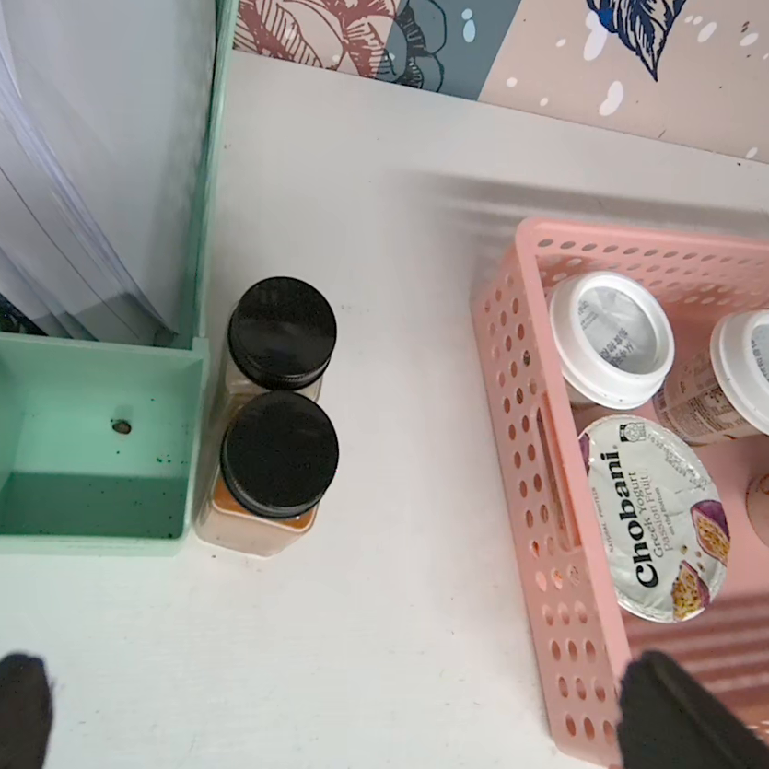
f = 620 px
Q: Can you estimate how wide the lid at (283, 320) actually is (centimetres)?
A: ~4.2 cm.
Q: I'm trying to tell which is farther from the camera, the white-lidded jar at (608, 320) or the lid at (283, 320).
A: The white-lidded jar.
